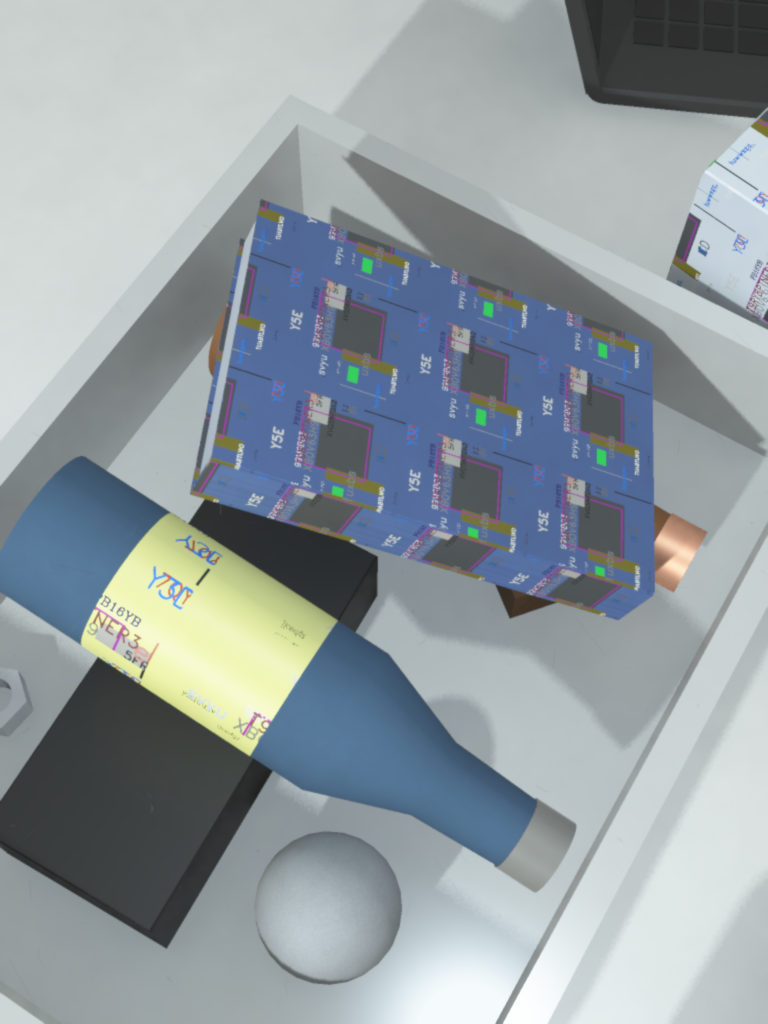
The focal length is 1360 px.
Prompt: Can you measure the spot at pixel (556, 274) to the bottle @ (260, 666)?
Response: 24.3 centimetres

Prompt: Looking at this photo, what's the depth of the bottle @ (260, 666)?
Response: 48.3 centimetres

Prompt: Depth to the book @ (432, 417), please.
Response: 52.8 centimetres

